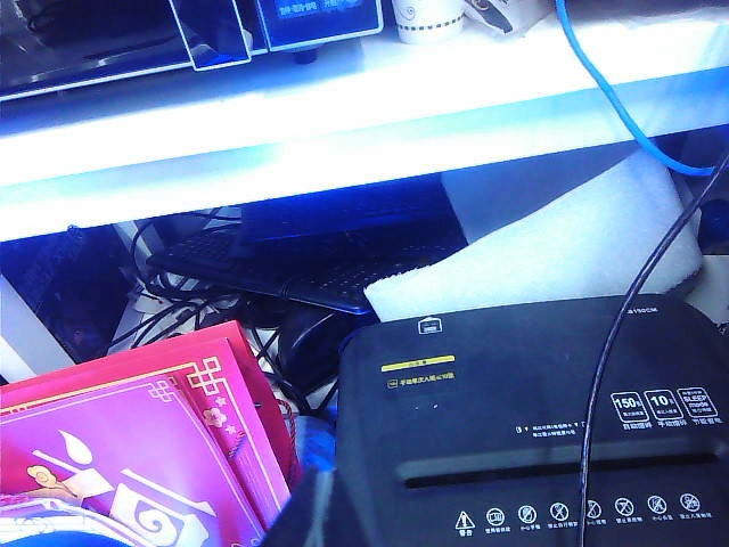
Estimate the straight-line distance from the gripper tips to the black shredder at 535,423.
33.9 cm
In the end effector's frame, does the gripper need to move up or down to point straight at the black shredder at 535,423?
down
